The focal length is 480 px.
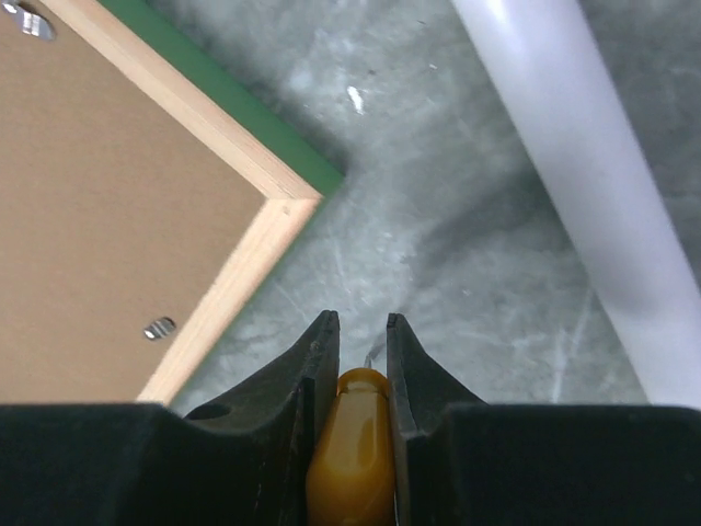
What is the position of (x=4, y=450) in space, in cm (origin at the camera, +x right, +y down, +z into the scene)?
(-2.3, 1.3, 3.3)

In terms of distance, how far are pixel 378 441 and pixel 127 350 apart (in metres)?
0.201

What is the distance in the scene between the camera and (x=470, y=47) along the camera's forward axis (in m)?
0.135

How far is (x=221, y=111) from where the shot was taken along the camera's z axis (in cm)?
15.4

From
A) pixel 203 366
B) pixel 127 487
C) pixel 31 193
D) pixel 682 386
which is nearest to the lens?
pixel 127 487

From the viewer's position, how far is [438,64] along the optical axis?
0.462ft

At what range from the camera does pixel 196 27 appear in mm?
165

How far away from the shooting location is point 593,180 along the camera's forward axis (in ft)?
0.376

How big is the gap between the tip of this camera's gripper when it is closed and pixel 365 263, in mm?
40

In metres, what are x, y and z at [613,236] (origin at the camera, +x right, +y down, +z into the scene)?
(0.069, -0.007, 0.119)

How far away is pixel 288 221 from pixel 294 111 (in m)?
0.038

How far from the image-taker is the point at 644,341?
131mm

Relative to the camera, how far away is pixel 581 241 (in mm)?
128

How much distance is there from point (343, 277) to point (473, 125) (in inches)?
3.10

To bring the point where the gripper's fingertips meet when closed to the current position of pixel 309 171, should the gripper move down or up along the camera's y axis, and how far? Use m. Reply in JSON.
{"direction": "up", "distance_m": 0.049}

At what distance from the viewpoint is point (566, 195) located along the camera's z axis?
12.2cm

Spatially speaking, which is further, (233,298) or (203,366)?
(203,366)

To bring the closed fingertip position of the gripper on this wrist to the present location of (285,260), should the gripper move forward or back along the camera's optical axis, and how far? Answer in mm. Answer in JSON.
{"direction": "forward", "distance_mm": 49}

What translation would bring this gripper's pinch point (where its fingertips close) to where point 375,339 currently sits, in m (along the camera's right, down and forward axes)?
(0.006, 0.014, 0.052)

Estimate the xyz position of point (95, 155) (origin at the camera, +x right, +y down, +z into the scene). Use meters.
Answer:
(-0.101, -0.043, 0.195)

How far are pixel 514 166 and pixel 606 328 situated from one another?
0.219 feet

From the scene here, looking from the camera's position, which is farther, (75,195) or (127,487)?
(75,195)

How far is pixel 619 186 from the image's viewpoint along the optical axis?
0.114 meters

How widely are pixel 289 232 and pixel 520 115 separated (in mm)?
87

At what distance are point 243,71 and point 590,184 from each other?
0.119 metres

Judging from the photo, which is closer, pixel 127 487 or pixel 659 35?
pixel 127 487

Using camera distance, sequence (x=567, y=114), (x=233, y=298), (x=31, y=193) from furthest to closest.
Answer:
(x=31, y=193) → (x=233, y=298) → (x=567, y=114)
